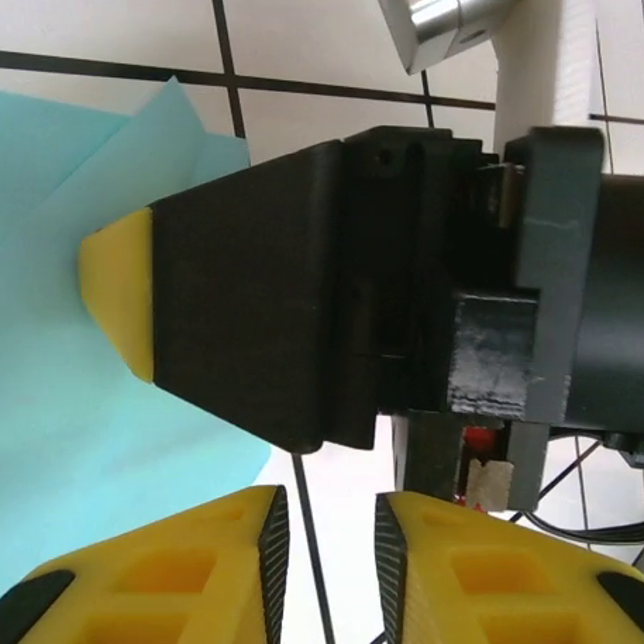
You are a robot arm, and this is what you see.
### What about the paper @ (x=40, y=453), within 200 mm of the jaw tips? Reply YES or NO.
YES

